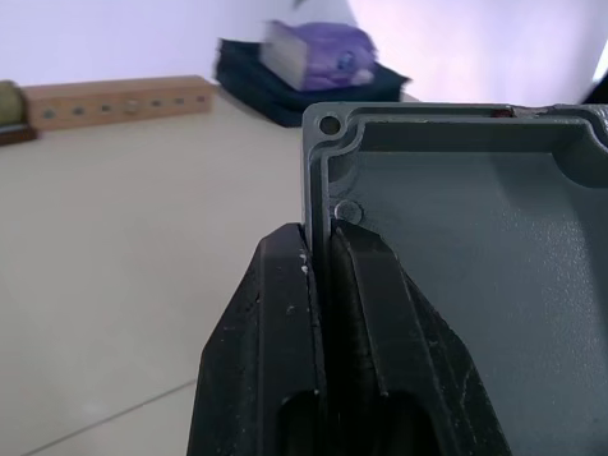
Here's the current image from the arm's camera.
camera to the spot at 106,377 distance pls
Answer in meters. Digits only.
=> 0.257
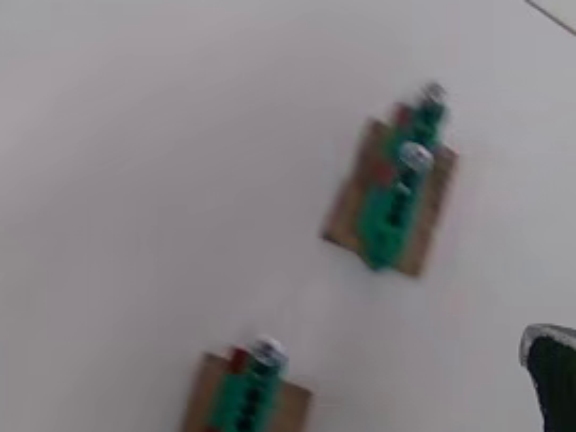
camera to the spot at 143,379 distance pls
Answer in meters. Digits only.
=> 0.190
